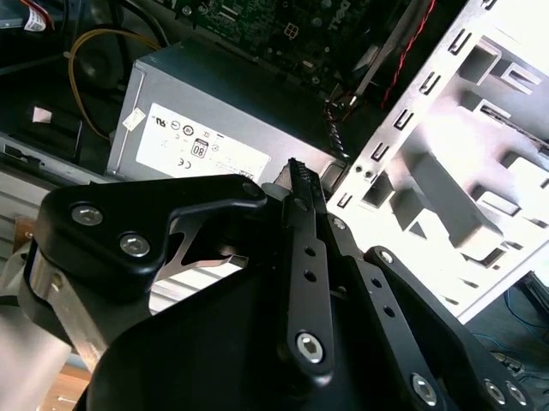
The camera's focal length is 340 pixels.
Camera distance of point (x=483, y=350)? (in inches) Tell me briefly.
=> Along the camera's viewing axis, point (x=483, y=350) is 3 inches out.
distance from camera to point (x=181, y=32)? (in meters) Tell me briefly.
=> Point (x=181, y=32) lies at roughly 0.32 meters from the camera.
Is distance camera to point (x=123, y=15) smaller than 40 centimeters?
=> Yes.
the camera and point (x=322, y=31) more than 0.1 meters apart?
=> Yes.
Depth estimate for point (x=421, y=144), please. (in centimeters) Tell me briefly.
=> The camera sees point (x=421, y=144) at a depth of 37 centimeters.
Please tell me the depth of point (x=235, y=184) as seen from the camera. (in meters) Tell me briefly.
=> Relative to the camera, point (x=235, y=184) sits at a depth of 0.11 meters.
